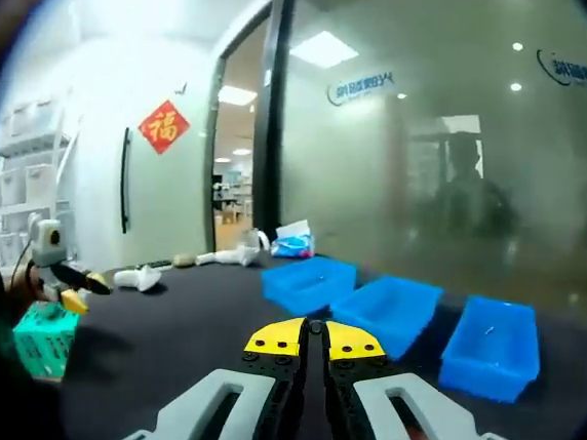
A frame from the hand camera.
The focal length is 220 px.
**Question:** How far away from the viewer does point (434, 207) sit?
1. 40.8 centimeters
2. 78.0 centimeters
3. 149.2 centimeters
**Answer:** 1

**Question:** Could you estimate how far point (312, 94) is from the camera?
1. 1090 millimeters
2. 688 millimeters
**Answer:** 2

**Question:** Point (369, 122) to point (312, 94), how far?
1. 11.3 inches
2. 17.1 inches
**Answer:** 1

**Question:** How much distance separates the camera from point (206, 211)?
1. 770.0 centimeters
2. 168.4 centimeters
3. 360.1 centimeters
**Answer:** 2

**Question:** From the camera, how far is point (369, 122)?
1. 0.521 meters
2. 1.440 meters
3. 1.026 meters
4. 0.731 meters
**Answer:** 1

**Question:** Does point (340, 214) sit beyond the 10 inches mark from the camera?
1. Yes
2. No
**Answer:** 1

